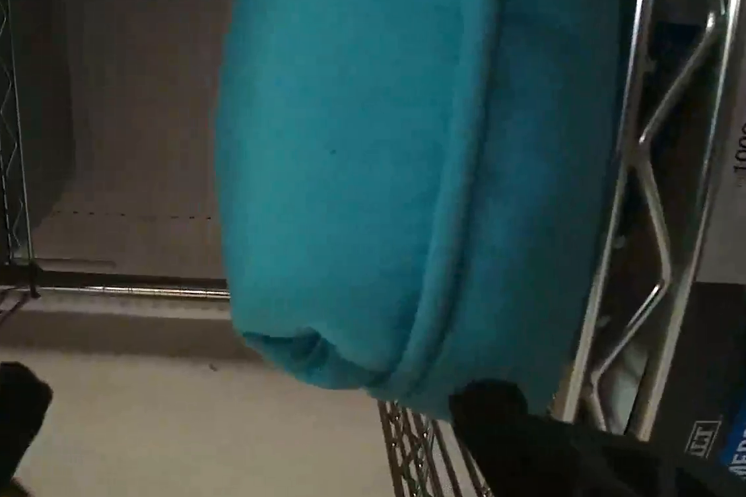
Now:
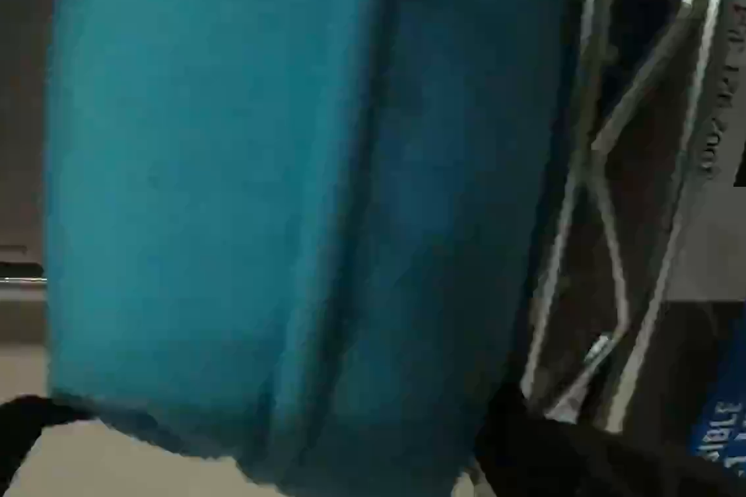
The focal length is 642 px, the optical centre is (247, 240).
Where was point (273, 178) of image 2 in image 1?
[411, 144]
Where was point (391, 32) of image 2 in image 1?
[492, 47]
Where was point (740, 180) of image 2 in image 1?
out of view
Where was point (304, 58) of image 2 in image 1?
[435, 64]
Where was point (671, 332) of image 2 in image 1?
[713, 311]
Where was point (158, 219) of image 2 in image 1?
[327, 175]
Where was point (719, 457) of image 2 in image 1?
out of view
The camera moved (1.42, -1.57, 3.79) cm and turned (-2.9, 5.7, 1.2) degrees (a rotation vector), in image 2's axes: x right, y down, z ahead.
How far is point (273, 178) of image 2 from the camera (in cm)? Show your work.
Match in image 1: (411, 144)
Lens distortion: small
With the camera's turn undone = (411, 144) rotated by (2.9, -5.7, -1.2) degrees = (343, 110)
Disparity in x = 343 - 273 = 70 px
Pixels from centre = 343 - 247 = 96 px
Depth = (focal length × move right - pixels from centre × move ahead) / disparity = (642 × 1.42 - 96 × 3.79) / 70 = (911.64 - 363.84) / 70 = 547.8 / 70 = 7.8 cm
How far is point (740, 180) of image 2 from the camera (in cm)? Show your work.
Match in image 1: out of view, so can't triangulate
Estimated depth ≈ 15.1 cm
